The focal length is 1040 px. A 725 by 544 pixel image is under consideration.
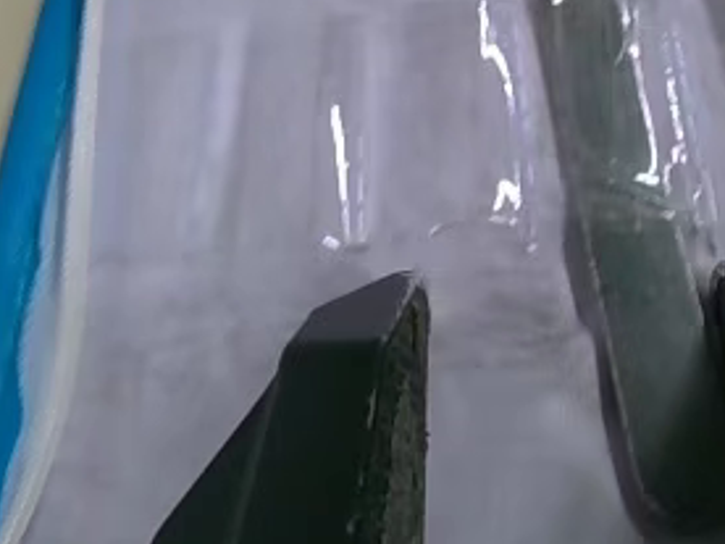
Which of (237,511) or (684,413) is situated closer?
(237,511)

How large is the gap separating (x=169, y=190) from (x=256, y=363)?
2.2cm

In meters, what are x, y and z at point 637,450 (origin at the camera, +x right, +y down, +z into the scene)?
(0.025, 0.016, 0.095)

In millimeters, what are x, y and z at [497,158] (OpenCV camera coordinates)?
(15, -12, 110)

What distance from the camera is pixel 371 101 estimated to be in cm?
11.6

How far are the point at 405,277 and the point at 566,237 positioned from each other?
0.019 meters

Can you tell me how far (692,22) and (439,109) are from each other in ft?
0.102

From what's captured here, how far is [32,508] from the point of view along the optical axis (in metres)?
0.097

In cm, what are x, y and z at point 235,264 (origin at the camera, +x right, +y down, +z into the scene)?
(-1.3, -0.1, 10.9)

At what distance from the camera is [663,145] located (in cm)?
10.7

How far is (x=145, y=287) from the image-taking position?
109 mm

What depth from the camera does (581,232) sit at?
0.104m

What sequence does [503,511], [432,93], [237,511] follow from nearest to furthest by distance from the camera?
[237,511] < [503,511] < [432,93]

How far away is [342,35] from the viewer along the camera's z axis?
0.394 feet

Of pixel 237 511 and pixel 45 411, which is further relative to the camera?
pixel 45 411

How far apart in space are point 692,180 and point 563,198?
0.045 feet

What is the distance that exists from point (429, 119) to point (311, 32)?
19mm

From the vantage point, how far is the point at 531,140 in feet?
0.362

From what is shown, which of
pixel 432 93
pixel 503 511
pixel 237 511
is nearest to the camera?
pixel 237 511

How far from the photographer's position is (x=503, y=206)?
107 millimetres

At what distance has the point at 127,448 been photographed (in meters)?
0.101

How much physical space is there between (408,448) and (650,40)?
60 mm
